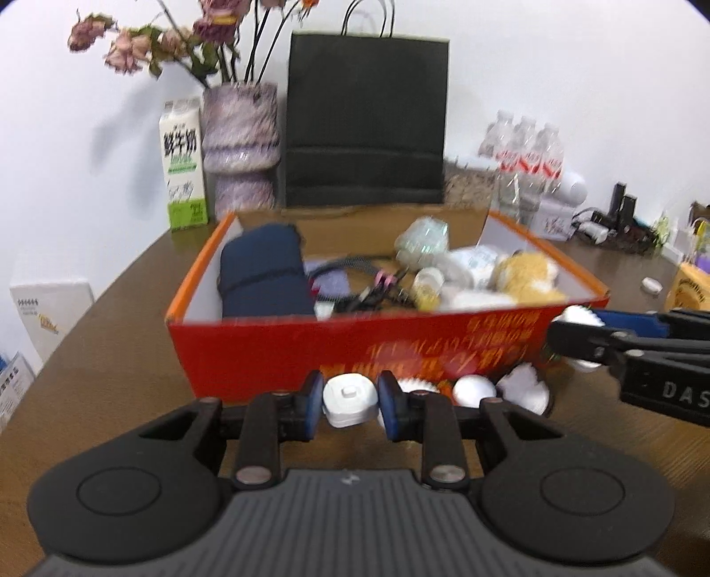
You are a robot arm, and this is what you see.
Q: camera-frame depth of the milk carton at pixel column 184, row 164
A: around 48.8 cm
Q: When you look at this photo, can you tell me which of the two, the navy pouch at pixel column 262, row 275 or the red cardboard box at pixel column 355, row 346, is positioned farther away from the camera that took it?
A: the navy pouch
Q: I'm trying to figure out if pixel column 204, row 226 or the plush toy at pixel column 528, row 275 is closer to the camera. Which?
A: the plush toy at pixel column 528, row 275
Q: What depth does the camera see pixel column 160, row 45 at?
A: around 35.3 cm
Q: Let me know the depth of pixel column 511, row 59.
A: around 49.6 cm
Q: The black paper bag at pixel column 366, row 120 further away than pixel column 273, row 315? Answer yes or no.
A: yes
